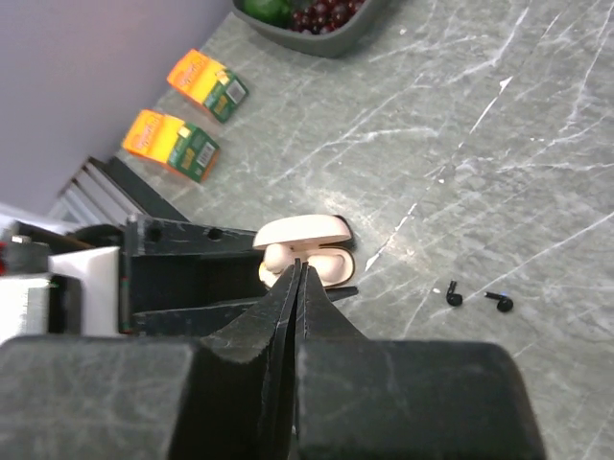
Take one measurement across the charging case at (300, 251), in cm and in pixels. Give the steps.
Physical size: about 4.6 cm
Opposite edges: (265, 251), (348, 251)
Size in the image = 348 - 265 = 83 px
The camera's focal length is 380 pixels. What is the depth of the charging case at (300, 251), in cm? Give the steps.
Depth = focal length * physical size / size in the image = 380 * 4.6 / 83 = 21.1 cm
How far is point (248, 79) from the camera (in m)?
0.644
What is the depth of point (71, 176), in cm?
69.6
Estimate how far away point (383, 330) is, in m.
0.458
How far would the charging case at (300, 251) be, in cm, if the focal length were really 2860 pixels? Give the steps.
Depth = focal length * physical size / size in the image = 2860 * 4.6 / 83 = 158.5 cm
